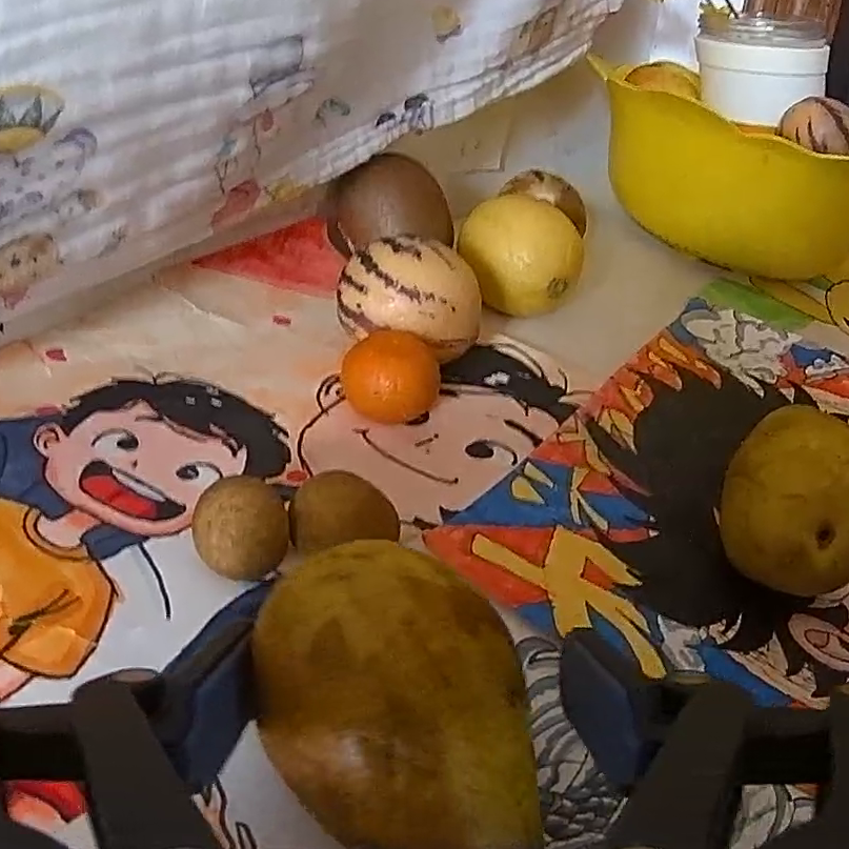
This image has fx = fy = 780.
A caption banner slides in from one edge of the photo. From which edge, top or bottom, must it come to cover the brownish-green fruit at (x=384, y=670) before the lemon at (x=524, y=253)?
Bottom
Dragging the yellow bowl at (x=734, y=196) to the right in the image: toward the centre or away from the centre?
Away from the centre
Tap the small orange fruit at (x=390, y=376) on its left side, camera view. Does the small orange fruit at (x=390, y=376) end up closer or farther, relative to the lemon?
Closer
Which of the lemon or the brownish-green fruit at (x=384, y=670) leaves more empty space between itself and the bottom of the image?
The lemon
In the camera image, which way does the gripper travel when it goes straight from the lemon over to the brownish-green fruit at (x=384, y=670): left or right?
Left
